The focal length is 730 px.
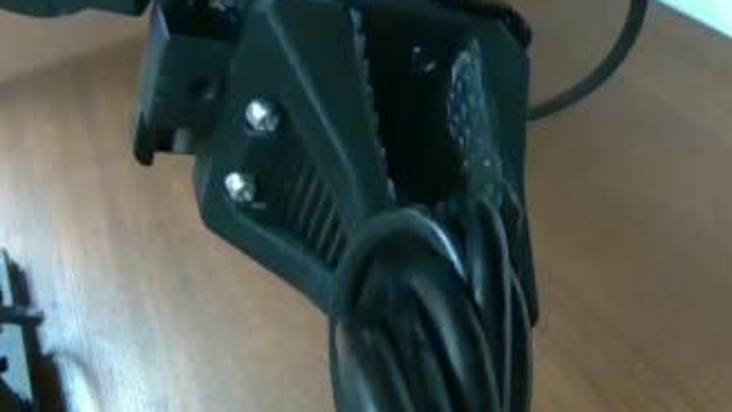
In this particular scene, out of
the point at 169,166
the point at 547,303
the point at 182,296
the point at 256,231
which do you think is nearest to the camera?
the point at 256,231

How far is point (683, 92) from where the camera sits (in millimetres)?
700

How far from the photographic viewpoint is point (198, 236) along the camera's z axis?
0.65 meters

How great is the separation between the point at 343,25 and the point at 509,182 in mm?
51

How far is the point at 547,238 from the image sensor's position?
580 millimetres

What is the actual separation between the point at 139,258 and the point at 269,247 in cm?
50.0

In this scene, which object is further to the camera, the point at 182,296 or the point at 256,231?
the point at 182,296

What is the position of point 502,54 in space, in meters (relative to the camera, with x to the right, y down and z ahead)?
(0.035, -0.039, 0.183)

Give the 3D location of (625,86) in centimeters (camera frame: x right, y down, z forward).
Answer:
(27.0, -12.5, 72.5)

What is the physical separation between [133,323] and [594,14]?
1.996 ft

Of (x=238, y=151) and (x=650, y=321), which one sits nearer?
(x=238, y=151)

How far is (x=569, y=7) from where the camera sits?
866 mm

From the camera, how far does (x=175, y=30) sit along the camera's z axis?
18.0 cm

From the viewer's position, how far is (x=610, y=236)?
0.57 m

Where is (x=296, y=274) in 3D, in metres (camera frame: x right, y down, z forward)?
(-0.015, 0.015, 0.170)

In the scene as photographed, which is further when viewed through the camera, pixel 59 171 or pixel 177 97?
pixel 59 171

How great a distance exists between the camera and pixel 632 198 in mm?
599

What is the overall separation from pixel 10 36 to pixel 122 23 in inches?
4.81

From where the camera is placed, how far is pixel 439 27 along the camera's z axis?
7.06 inches

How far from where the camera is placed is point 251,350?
0.55 metres

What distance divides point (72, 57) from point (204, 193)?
2.738ft

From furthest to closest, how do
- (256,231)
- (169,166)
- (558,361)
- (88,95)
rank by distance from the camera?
(88,95)
(169,166)
(558,361)
(256,231)
